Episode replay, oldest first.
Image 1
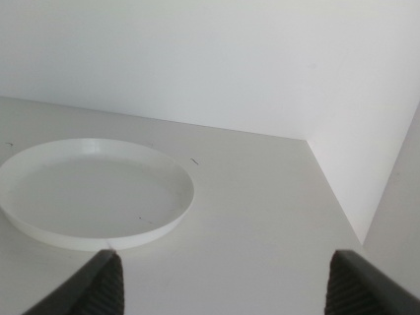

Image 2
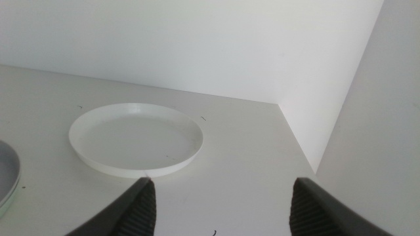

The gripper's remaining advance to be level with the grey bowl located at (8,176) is 179 millimetres.
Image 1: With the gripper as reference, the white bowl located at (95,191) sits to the left.
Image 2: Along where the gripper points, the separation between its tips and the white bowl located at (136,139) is 306 millimetres.
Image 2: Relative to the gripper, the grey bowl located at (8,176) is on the left.
